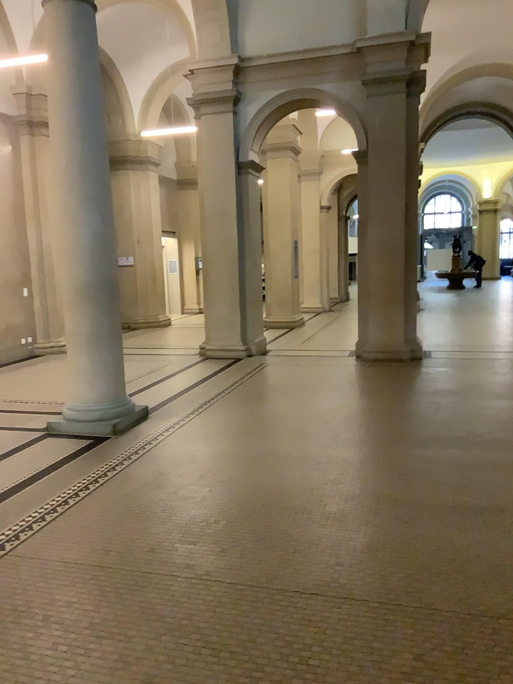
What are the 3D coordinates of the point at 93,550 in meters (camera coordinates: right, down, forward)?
(-0.89, 1.18, 3.11)

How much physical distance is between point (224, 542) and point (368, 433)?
213cm

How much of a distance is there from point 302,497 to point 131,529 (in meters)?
1.11

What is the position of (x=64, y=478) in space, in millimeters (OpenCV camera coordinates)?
(-1407, 1058, 4176)

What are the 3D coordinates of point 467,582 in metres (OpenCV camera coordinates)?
(1.01, 1.18, 2.69)

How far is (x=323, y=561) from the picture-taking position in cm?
293

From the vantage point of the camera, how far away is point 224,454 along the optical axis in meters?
4.58

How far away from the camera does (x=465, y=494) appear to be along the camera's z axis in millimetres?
3674

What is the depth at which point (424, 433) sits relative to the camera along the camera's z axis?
4.85m

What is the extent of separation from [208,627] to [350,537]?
3.46 ft

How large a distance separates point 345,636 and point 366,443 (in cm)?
243

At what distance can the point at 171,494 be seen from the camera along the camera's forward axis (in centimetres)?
384

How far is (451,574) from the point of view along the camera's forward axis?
2764 mm

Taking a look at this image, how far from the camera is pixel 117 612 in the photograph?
2.56 metres

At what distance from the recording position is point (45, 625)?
2.48m

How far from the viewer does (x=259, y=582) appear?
9.04 feet
